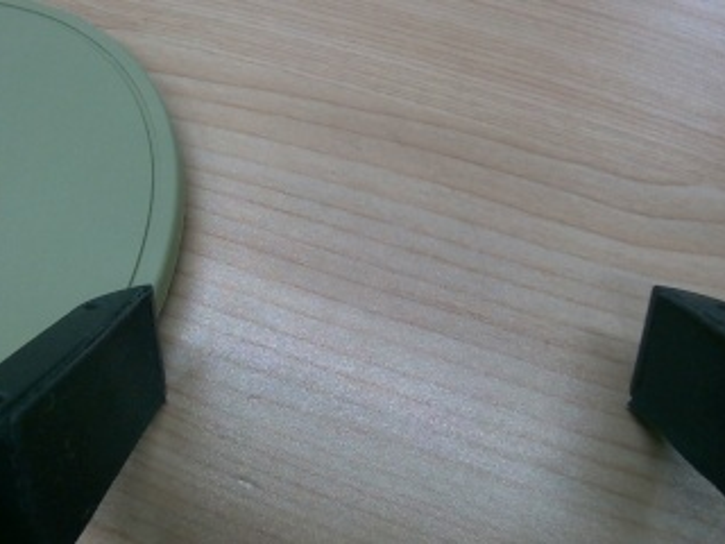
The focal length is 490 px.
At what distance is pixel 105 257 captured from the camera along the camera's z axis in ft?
0.324

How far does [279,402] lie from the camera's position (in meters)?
0.095

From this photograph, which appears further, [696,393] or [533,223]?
[533,223]

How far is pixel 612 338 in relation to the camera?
0.334 feet

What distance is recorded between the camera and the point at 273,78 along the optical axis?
0.134m

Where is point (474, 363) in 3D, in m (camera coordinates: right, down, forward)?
(0.022, 0.018, 0.099)

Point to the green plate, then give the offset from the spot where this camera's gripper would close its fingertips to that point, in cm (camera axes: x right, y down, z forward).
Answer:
(1, 205), offset (-8.5, -2.1, -0.8)

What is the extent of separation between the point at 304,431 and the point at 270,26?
116 mm

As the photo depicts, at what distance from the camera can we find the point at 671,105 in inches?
5.17

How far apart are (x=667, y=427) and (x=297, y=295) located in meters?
0.070

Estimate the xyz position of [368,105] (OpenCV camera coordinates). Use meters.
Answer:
(0.001, -0.044, 0.130)

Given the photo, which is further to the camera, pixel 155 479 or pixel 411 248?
pixel 411 248

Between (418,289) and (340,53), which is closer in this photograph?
(418,289)

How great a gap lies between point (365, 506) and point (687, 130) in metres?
0.121

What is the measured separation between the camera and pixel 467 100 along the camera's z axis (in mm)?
131

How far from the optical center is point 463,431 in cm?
9.3

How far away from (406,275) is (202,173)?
5.6 centimetres

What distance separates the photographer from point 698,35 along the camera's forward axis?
0.144m
